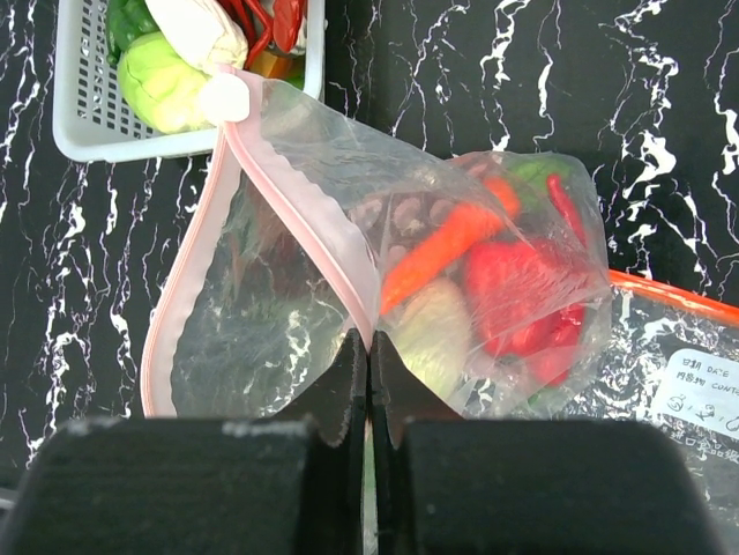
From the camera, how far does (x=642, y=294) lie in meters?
0.36

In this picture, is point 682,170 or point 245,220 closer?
point 245,220

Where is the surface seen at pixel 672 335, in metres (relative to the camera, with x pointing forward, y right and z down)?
(0.350, 0.233, 0.042)

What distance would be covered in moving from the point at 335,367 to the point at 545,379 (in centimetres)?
28.2

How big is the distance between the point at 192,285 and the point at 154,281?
360mm

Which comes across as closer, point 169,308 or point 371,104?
point 169,308

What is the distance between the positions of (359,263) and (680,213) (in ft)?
1.09

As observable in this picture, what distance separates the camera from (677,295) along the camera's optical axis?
0.35 metres

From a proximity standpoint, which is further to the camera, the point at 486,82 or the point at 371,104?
the point at 371,104

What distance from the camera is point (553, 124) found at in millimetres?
393

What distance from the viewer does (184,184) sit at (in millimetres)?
493

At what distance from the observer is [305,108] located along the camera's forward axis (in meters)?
0.19

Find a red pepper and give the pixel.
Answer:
(514, 289)

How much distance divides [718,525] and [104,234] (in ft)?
2.09

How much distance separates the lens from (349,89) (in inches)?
17.72

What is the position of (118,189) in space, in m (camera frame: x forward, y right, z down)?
(0.518, -0.295, -0.108)

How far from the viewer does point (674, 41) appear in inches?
14.65

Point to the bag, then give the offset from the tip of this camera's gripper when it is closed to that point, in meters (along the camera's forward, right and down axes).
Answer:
[289,150], offset (0.016, -0.029, -0.067)

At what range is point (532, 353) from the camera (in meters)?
0.34
